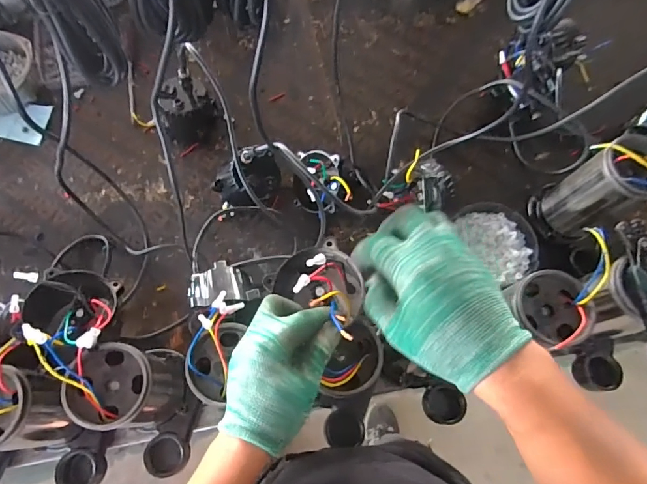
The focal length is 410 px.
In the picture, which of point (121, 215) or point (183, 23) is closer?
point (183, 23)

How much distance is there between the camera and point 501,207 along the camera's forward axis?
69.2 cm

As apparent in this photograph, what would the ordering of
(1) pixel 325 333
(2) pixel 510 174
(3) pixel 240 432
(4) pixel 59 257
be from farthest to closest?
1. (2) pixel 510 174
2. (4) pixel 59 257
3. (1) pixel 325 333
4. (3) pixel 240 432

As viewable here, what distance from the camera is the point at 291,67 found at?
2.710ft

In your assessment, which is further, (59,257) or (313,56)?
(313,56)

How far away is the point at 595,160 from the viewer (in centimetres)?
58.6

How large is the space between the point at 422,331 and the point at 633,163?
47.8 cm

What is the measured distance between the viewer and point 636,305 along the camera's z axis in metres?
0.478

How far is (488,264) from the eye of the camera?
2.158 feet

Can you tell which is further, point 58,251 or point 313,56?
point 313,56

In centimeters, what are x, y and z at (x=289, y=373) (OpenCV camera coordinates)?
(-2.9, 11.3, 33.9)

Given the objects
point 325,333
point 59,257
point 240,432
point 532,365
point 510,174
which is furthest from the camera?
point 510,174

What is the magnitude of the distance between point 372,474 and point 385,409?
3.101 ft

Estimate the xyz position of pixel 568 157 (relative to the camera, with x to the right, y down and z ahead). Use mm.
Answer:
(456, -155, 795)

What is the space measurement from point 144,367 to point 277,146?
317mm

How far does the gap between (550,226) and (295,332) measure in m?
0.534

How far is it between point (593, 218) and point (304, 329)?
0.517 meters

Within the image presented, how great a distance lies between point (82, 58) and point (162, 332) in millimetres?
392

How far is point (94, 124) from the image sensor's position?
74.8cm

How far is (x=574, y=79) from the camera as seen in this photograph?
31.39 inches

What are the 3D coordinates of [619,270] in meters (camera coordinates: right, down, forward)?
(0.352, 0.036, 0.500)

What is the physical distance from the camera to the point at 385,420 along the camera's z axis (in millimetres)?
1242

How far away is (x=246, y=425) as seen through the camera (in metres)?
0.322
